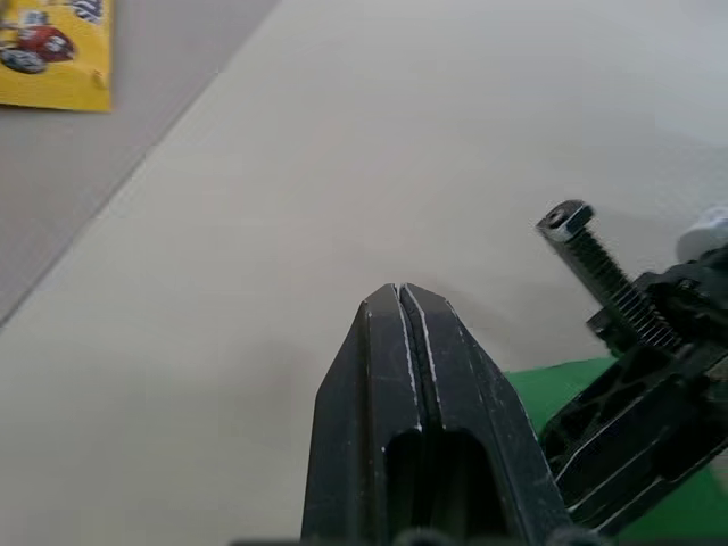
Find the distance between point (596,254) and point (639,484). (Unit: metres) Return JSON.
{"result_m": 0.06}
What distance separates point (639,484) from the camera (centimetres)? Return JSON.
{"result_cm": 11}
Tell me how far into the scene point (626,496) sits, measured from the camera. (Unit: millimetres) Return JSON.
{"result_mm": 114}
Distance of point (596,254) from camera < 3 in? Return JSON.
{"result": false}
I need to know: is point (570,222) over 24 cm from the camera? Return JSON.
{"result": false}
